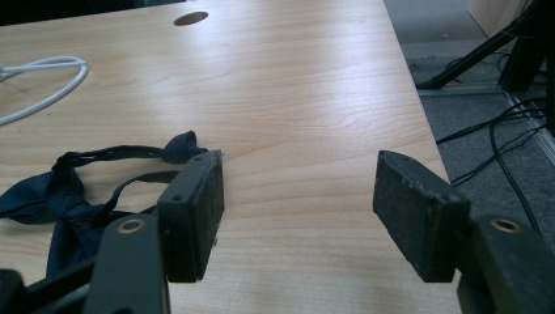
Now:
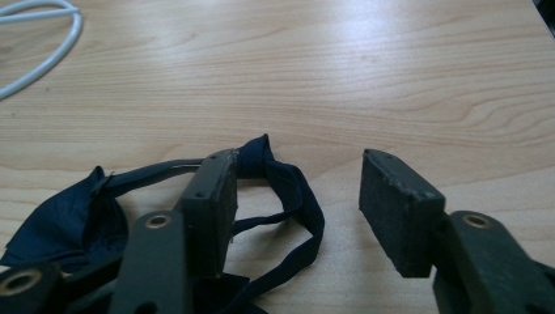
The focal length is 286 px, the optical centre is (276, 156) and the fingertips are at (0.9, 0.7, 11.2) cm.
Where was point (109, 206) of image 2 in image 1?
[71, 176]
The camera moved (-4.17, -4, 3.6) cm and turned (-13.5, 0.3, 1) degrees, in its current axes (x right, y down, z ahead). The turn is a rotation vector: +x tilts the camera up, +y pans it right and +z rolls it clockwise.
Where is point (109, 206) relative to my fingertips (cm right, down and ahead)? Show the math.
Match in image 1: (71, 176)
Lens distortion: small
Without the rotation = (71, 176) rotated by (13.5, -0.3, -1) degrees = (66, 112)
Parallax in y = 112 - 206 = -94 px
Pixels from centre = 112 - 156 = -44 px
Depth = (focal length * move down - pixels from centre * move ahead) / parallax = (286 * (-4) - (-44) * 3.6) / (-94) = (-1144 - (-158.4)) / (-94) = -985.6 / (-94) = 10.5 cm
Right of the camera = (x - centre x) * depth / focal length = (109 - 276) * 10.5 / 286 = -6.1 cm
Down from the camera = (y - centre y) * depth / focal length = (206 - 156) * 10.5 / 286 = 1.8 cm
Offset = (right, down, depth) - fingertips = (-6.1, 1.8, 10.5) - (0.9, 0.7, 11.2) = (-7.0, 1.1, -0.7) cm
If I closed now, would that point be between the fingertips? no
